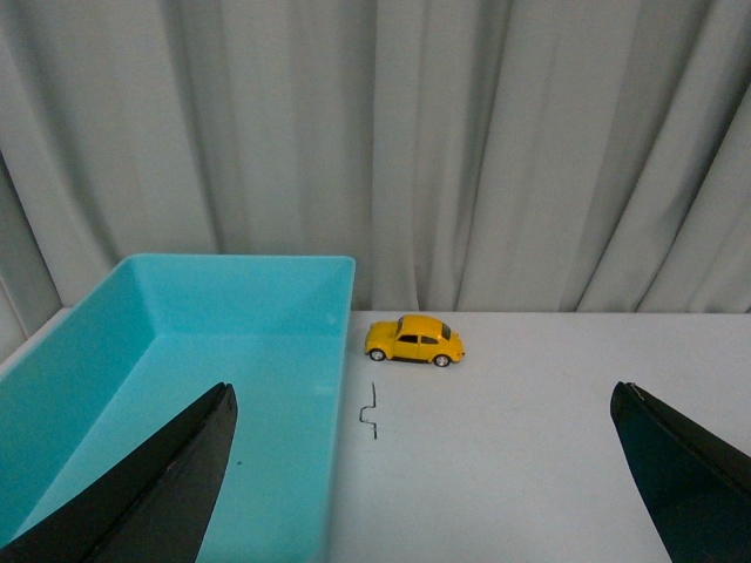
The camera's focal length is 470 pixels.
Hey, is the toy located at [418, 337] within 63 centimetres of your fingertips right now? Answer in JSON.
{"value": true}
